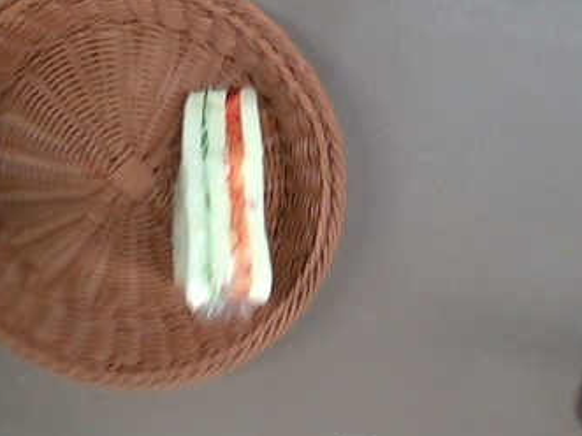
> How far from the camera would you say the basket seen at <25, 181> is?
Its depth is about 481 millimetres.
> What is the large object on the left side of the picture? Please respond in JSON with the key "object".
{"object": "round woven wicker basket"}
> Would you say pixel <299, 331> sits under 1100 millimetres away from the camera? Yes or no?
Yes.
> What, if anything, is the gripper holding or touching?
Nothing that is visible.
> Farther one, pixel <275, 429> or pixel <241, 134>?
Pixel <275, 429> lies farther out.
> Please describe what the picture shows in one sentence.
The picture shows a wrapped sandwich with green and orange-red fillings lying in a round brown wicker basket on a plain grey surface.
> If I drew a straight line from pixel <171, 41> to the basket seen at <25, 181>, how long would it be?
approx 148 millimetres
